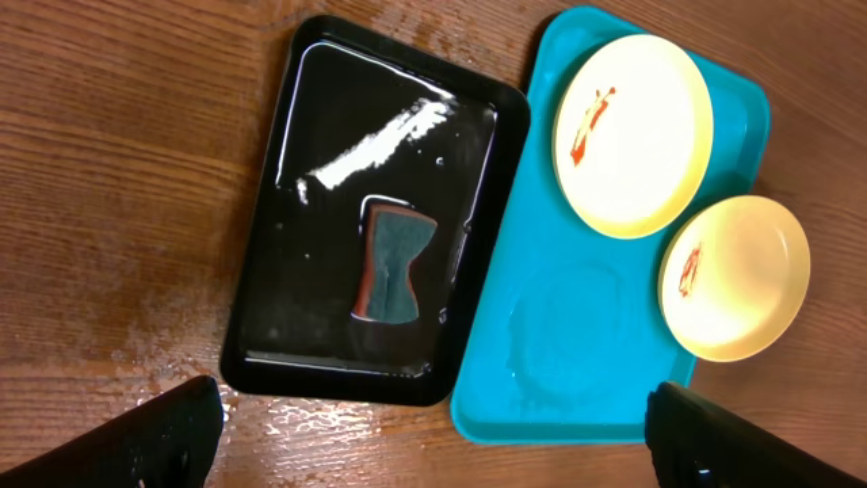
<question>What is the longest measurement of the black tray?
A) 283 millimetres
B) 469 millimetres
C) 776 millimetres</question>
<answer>A</answer>
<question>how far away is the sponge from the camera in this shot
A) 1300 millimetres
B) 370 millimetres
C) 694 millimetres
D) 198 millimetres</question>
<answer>B</answer>
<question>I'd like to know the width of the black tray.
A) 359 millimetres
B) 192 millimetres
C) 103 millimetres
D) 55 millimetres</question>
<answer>B</answer>
